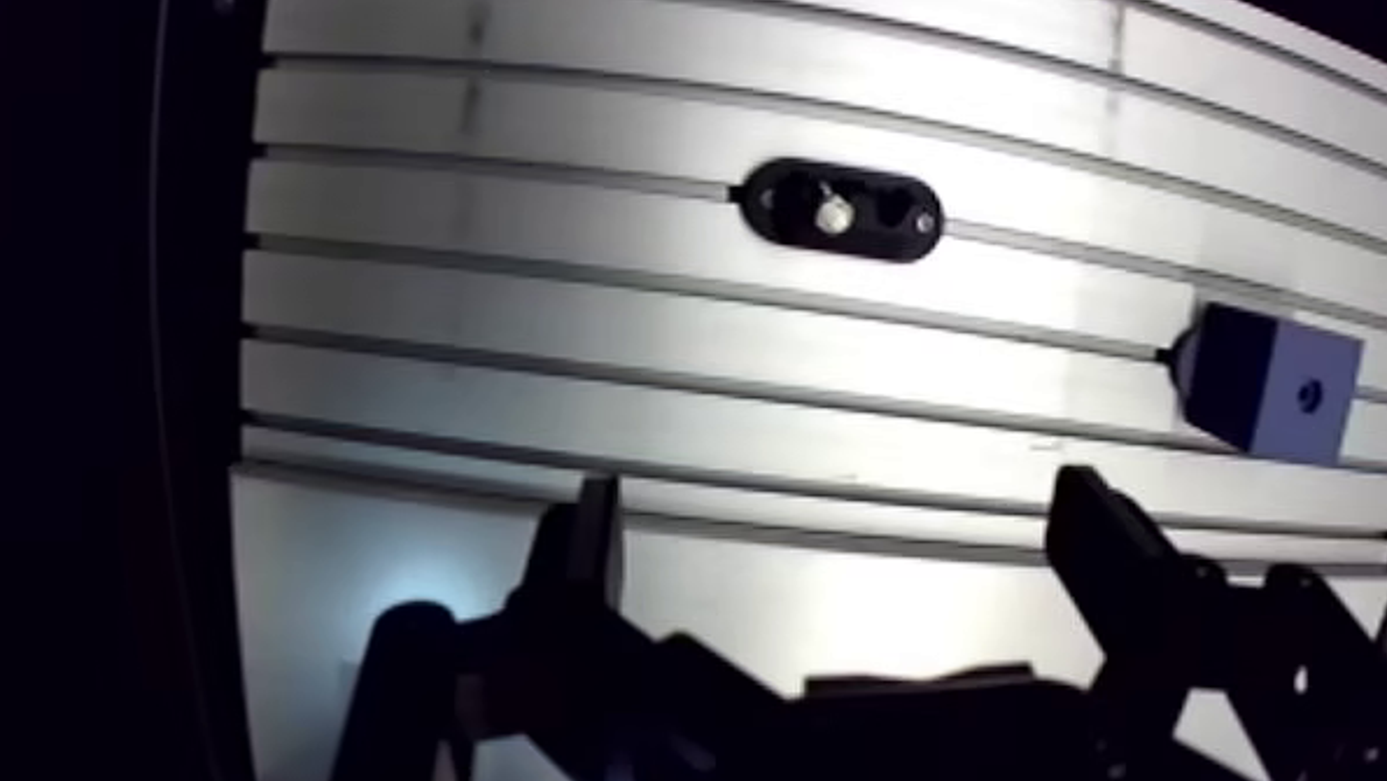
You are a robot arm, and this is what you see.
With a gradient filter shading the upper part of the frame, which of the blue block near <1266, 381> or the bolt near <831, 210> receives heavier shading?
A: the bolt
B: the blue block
A
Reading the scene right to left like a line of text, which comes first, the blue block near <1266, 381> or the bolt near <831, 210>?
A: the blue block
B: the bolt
A
